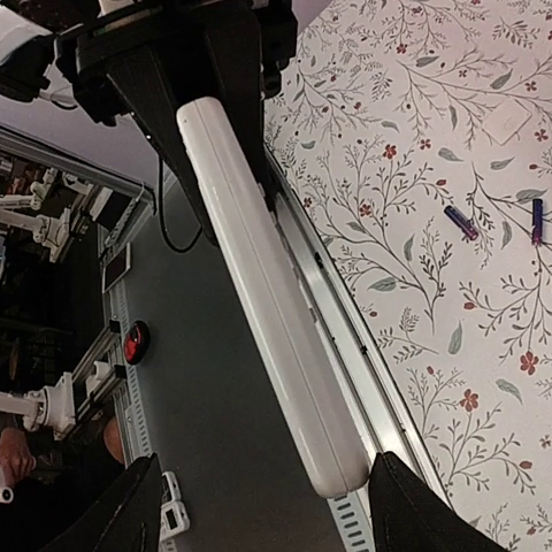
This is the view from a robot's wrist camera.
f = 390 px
Please tell me if, in the camera image, the end effector must shift up or down to be aimed at the thin dark blue cylindrical battery located at (537, 206).
Up.
How far laterally do the gripper fingers have to travel to be aligned with the thin dark blue cylindrical battery located at (537, 206), in mm?
Right by 246 mm.
Can you tell how far the thin dark blue cylindrical battery located at (537, 206) is from the camera, in mm?
285 mm.
